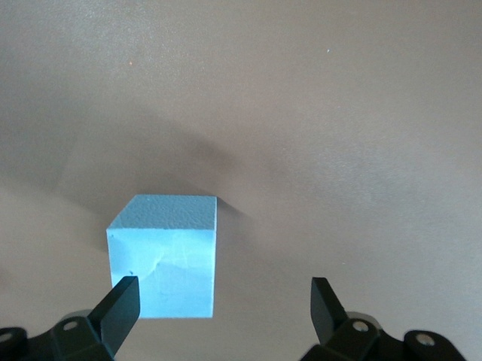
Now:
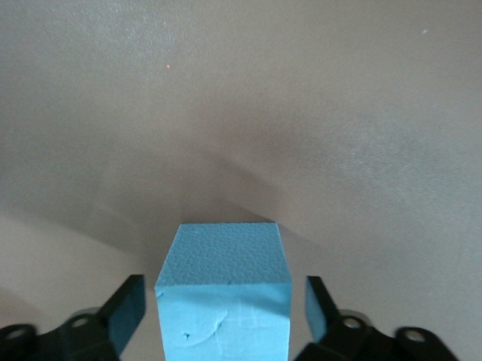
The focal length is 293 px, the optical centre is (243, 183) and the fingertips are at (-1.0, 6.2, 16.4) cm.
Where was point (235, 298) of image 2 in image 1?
[170, 241]
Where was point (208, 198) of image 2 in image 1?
[160, 173]
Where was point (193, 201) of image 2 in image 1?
[147, 174]
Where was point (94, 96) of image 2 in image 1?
[68, 83]
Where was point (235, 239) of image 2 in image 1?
[178, 204]
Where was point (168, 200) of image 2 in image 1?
[126, 173]
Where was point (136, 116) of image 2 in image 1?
[103, 102]
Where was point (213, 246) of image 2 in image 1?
[159, 208]
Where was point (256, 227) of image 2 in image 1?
[198, 198]
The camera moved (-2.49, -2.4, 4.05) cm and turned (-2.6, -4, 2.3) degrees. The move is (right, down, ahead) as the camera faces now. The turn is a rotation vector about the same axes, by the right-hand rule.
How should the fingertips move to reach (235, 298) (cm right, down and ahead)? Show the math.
Same point in image 1: (170, 241)
Lens distortion: small
With the camera's turn undone = (170, 241) rotated by (2.6, 4, -2.3) degrees = (194, 229)
Parallax in y = 229 − 298 = -69 px
Pixels from centre = 229 − 183 = 46 px
Depth = (focal length × move down − pixels from centre × move ahead) / parallax = (293 × (-2.4) − 46 × 4.05) / (-69) = (-703.2 − 186.3) / (-69) = -889.5 / (-69) = 12.9 cm
Right of the camera = (x − centre x) × depth / focal length = (235 − 243) × 12.9 / 293 = -0.4 cm
Down from the camera = (y − centre y) × depth / focal length = (298 − 183) × 12.9 / 293 = 5.1 cm
From the fingertips = (right, down, depth) − fingertips = (-0.4, 5.1, 12.9) − (-1.0, 6.2, 16.4) = (0.6, -1.1, -3.5) cm
Between the fingers? maybe
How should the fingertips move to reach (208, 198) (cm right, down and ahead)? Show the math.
Same point in image 1: (160, 173)
Lens distortion: small
With the camera's turn undone = (160, 173) rotated by (2.6, 4, -2.3) degrees = (181, 163)
Parallax in y = 163 − 198 = -35 px
Pixels from centre = 163 − 183 = -20 px
Depth = (focal length × move down − pixels from centre × move ahead) / parallax = (293 × (-2.4) − (-20) × 4.05) / (-35) = (-703.2 − (-81)) / (-35) = -622.2 / (-35) = 17.8 cm
Right of the camera = (x − centre x) × depth / focal length = (208 − 243) × 17.8 / 293 = -2.1 cm
Down from the camera = (y − centre y) × depth / focal length = (198 − 183) × 17.8 / 293 = 0.9 cm
From the fingertips = (right, down, depth) − fingertips = (-2.1, 0.9, 17.8) − (-1.0, 6.2, 16.4) = (-1.1, -5.3, 1.4) cm
Between the fingers? no
